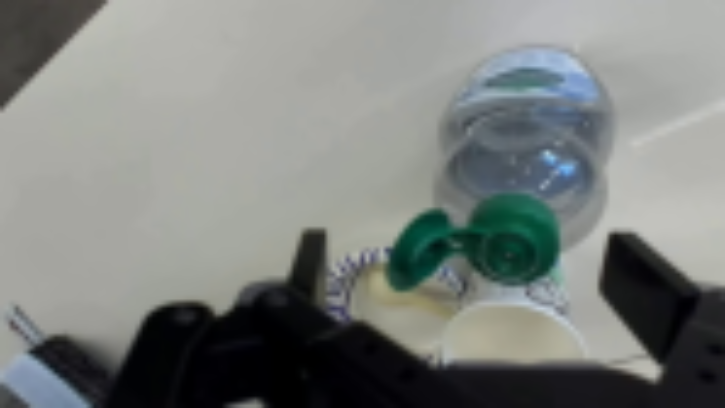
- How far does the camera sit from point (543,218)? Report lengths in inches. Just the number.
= 6.0
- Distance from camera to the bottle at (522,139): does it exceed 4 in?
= Yes.
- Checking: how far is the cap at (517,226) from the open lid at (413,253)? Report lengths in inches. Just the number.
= 1.2
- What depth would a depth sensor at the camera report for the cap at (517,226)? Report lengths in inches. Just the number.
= 5.9
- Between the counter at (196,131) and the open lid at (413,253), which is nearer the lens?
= open lid
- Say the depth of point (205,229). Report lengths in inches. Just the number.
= 19.2
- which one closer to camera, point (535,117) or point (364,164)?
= point (535,117)
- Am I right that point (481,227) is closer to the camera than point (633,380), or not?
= No.
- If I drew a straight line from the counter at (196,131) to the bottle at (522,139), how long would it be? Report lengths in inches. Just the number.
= 12.8
